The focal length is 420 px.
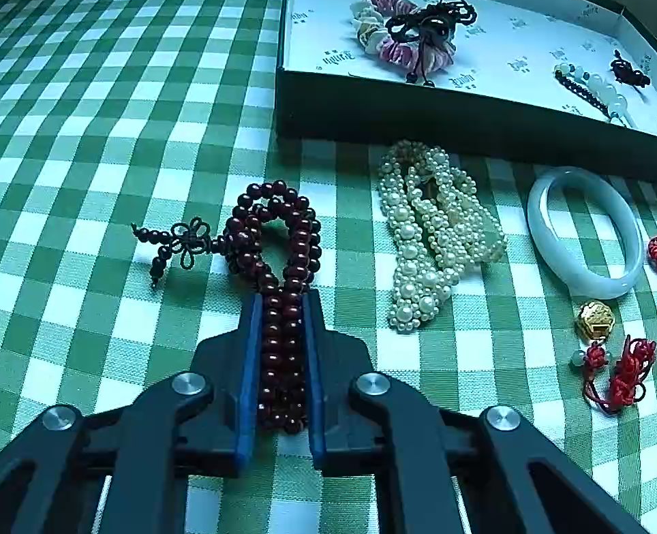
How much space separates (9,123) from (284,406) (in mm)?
191

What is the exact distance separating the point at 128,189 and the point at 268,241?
6.2 centimetres

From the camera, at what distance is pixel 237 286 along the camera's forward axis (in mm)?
141

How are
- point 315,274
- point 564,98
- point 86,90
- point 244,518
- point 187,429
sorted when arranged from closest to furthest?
point 187,429, point 244,518, point 315,274, point 86,90, point 564,98

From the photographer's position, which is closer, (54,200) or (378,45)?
(54,200)

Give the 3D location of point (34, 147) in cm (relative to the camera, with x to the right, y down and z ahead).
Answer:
(-13.7, -5.2, 15.6)

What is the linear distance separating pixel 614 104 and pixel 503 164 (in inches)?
4.69

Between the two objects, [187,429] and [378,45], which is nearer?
[187,429]

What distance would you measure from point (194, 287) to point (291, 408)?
0.054 metres

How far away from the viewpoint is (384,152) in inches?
7.04

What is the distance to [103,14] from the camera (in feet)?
0.712

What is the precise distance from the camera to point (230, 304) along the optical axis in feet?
0.451

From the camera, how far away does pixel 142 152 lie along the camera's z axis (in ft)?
0.533

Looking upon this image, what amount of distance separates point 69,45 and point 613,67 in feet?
1.336

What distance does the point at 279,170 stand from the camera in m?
0.166

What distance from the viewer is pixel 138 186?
154 mm

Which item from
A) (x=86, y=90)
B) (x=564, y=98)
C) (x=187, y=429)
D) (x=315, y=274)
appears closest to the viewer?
(x=187, y=429)

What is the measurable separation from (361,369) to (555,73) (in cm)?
25.4

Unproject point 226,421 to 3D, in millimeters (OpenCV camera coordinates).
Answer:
(-18, 30, 75)

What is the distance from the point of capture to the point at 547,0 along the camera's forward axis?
0.932 feet

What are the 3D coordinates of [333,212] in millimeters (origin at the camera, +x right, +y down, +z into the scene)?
(2, -21, 161)

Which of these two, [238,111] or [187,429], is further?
[238,111]

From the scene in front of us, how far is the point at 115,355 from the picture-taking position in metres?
0.123
